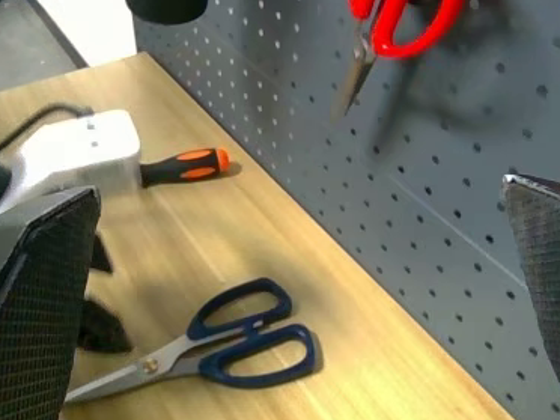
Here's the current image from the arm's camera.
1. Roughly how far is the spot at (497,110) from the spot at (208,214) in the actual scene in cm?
~27.4 centimetres
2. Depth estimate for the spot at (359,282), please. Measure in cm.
~45.7 centimetres
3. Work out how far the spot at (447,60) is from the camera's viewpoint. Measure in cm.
~30.8 centimetres
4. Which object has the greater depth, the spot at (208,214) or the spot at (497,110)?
the spot at (208,214)
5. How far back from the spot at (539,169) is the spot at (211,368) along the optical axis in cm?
~10.9 centimetres
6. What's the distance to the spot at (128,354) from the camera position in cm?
~41.0 centimetres
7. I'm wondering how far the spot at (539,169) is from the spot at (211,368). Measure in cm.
~23.6 centimetres
